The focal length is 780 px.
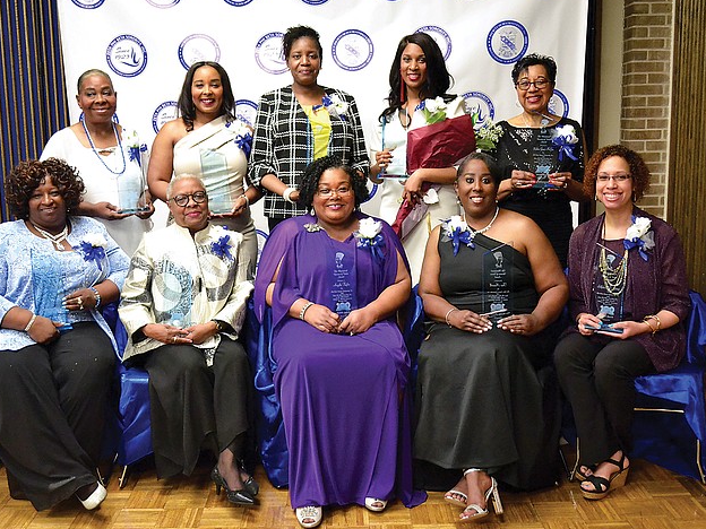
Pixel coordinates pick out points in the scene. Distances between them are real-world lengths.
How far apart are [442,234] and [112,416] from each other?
1594mm

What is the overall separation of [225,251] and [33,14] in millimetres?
2897

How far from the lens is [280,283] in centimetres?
330

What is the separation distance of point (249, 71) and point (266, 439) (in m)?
2.67

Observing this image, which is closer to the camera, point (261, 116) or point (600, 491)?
point (600, 491)

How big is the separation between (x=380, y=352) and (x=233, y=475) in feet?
2.47

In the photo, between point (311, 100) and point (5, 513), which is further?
point (311, 100)

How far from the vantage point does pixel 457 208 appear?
369cm

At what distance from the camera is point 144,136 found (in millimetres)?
5124

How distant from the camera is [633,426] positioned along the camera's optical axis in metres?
3.37

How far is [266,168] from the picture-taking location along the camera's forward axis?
3707 millimetres

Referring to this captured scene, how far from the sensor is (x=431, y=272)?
336 centimetres

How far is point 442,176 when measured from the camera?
11.8 ft

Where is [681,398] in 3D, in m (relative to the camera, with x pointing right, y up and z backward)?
(1.30, -0.53, -3.12)

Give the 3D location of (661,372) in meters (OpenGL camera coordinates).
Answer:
(1.24, -0.43, -3.16)

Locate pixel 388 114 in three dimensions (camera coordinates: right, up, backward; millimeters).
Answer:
(173, 728, -3778)

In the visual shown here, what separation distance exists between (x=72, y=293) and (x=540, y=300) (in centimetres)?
196

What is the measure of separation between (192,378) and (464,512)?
3.80 feet

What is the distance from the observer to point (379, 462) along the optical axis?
120 inches

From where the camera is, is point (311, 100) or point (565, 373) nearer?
point (565, 373)

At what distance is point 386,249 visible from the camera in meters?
3.33
